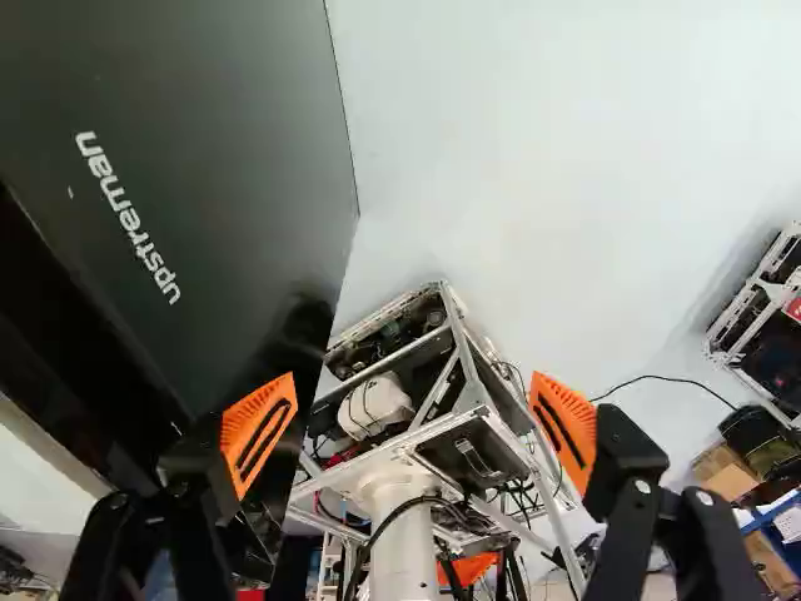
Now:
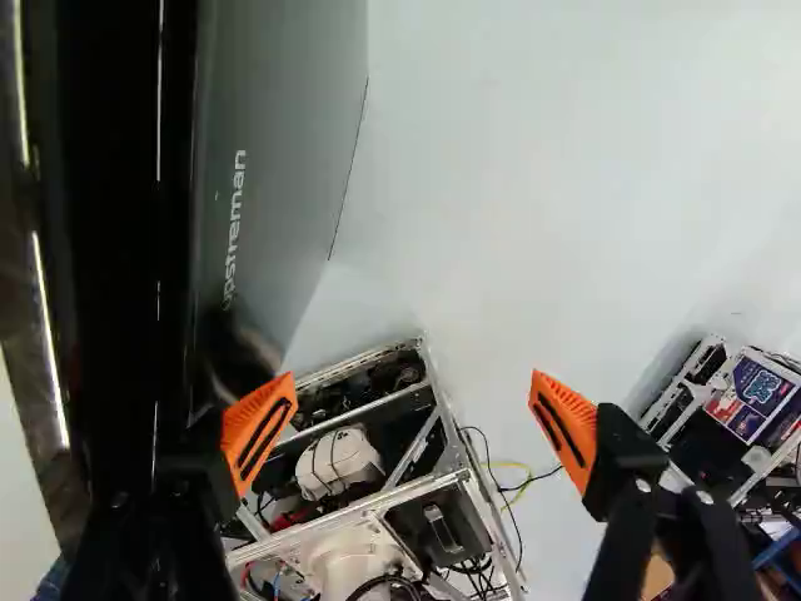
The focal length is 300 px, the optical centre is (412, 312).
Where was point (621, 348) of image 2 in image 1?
[679, 255]
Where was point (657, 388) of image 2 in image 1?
[729, 292]
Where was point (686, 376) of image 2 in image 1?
[762, 275]
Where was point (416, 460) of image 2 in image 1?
[438, 400]
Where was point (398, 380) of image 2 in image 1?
[426, 324]
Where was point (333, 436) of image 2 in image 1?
[365, 386]
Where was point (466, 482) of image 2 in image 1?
[486, 417]
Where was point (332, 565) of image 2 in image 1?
[376, 493]
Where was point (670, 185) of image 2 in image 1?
[727, 38]
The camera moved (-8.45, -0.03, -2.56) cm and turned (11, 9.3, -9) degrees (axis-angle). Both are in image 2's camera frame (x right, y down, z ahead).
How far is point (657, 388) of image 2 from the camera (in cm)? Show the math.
Same point in image 1: (729, 292)
Lens distortion: too large to triangulate
Estimated depth ≈ 129.6 cm
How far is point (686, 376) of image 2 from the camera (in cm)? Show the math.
Same point in image 1: (762, 275)
Lens distortion: too large to triangulate
Estimated depth ≈ 121.7 cm
